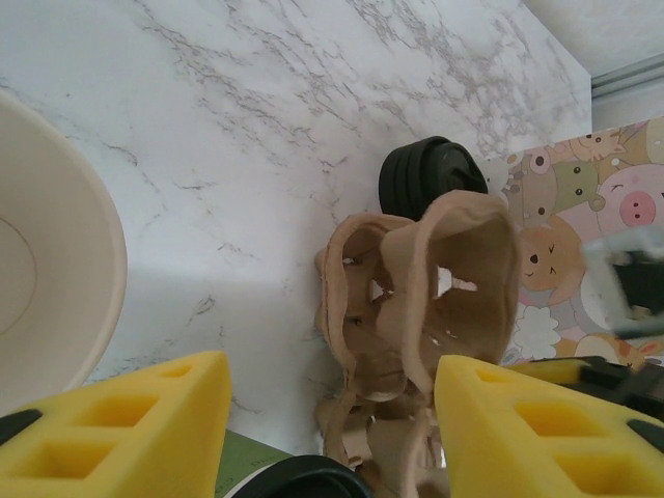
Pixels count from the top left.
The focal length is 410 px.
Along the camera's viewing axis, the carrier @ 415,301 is 171 mm out.
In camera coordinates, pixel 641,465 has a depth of 54 mm.
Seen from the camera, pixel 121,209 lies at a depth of 218 mm.
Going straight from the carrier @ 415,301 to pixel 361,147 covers 194 mm.
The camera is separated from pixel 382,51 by 359 mm.
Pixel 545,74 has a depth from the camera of 577 mm.
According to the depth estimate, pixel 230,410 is 249 mm from the camera.
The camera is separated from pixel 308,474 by 154 mm.
